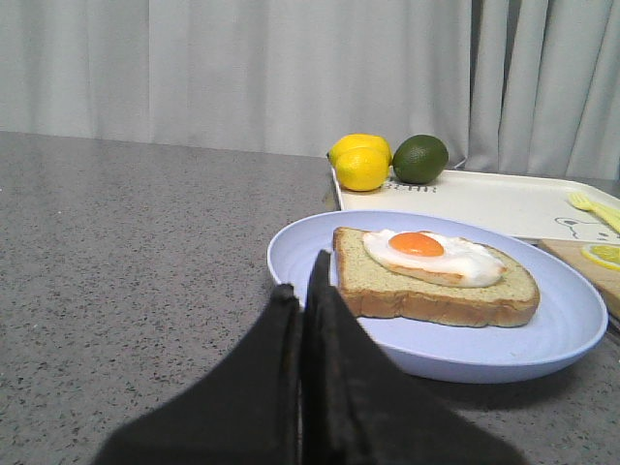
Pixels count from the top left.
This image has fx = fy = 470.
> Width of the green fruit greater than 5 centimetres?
Yes
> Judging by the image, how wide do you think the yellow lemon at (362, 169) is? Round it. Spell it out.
Seven centimetres
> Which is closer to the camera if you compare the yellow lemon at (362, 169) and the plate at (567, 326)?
The plate
